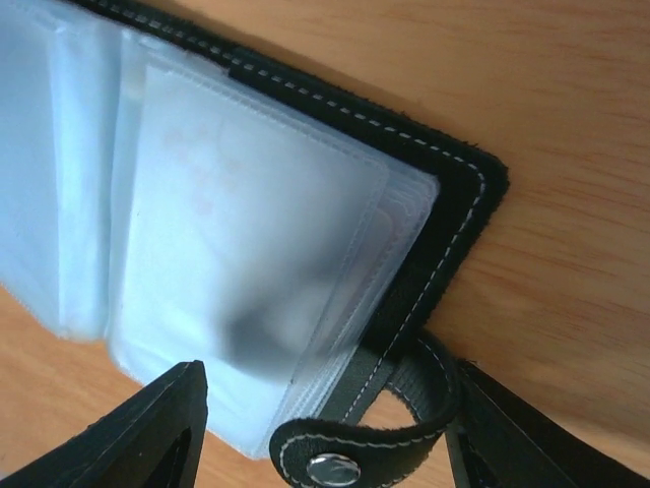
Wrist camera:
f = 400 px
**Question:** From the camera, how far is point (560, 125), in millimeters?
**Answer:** around 67 millimeters

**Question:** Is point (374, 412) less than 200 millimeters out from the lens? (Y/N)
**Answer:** Y

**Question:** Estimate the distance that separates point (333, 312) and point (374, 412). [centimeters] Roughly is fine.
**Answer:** around 4 centimeters

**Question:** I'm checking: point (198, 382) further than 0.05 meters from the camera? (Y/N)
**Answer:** Y

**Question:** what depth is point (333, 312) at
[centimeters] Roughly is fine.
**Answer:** around 9 centimeters

